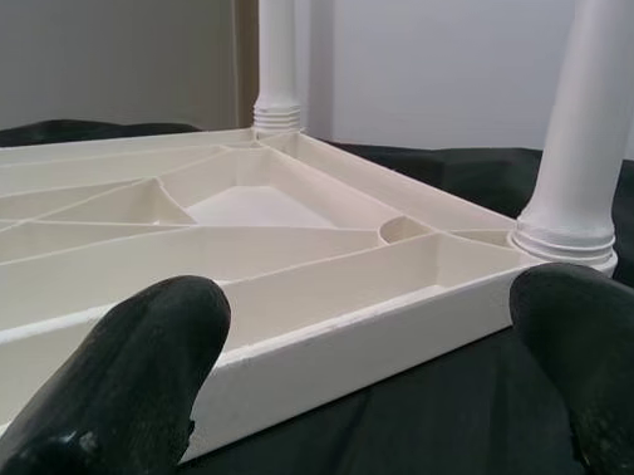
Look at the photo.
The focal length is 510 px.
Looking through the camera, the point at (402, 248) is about 10.2 inches away.
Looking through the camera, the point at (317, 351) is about 7.5 inches away.
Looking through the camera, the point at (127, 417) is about 2.5 inches away.
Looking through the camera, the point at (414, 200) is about 13.4 inches away.
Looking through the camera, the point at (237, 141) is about 19.1 inches away.
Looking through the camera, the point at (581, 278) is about 3.3 inches away.
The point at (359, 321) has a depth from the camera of 7.8 inches.
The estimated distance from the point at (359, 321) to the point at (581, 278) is 4.7 inches.
